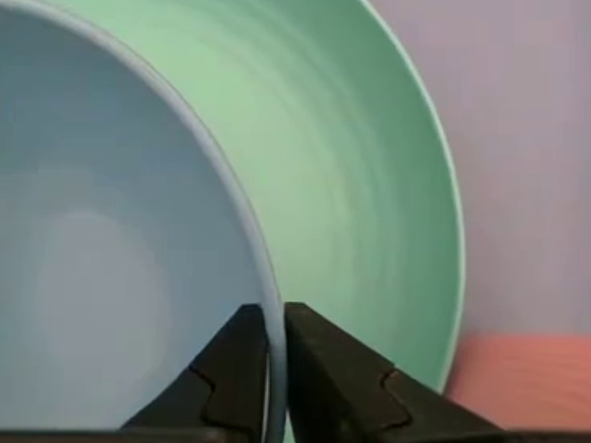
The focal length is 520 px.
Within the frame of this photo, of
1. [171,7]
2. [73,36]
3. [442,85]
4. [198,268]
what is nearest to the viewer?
[73,36]

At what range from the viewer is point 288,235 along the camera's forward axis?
0.20m

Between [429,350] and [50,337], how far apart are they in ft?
0.39

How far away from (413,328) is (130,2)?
151 millimetres

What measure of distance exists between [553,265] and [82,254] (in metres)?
0.19

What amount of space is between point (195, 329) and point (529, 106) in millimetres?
165

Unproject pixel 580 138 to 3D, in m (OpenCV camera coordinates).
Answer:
(0.111, -0.033, 0.225)

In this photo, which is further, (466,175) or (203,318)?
(466,175)

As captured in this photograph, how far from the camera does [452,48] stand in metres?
0.22

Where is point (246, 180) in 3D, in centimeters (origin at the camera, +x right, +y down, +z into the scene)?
(-1.9, -1.5, 19.6)

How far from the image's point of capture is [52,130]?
0.12 m

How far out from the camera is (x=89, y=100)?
0.383 feet

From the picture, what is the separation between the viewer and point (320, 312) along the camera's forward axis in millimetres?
197

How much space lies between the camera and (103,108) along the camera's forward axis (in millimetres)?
118

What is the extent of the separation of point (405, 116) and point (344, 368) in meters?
0.13

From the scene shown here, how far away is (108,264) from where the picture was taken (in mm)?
131

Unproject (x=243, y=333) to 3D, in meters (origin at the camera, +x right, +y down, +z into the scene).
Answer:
(-0.009, 0.019, 0.088)

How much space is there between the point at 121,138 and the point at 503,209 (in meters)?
0.16

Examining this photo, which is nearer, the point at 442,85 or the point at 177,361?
the point at 177,361

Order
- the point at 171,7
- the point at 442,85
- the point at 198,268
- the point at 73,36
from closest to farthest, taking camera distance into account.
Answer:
1. the point at 73,36
2. the point at 198,268
3. the point at 171,7
4. the point at 442,85

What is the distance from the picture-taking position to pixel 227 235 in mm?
121

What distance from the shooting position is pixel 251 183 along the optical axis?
7.73 inches
